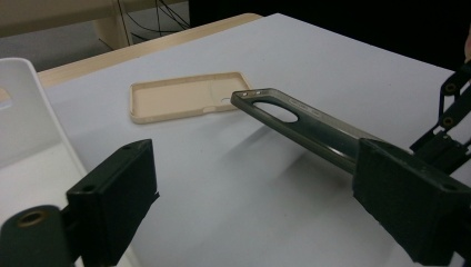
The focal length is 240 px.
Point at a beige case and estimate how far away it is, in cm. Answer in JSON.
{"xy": [191, 96], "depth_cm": 34.4}
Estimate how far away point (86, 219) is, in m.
0.062
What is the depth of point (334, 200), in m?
0.234
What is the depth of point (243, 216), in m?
0.217
